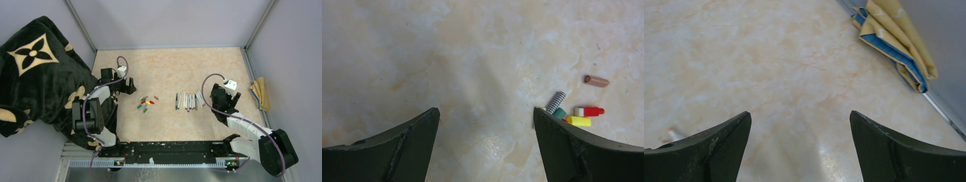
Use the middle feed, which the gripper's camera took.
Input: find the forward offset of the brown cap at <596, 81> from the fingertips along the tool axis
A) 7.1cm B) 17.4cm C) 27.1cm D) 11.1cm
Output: A
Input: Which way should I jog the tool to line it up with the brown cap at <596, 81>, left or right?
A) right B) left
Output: A
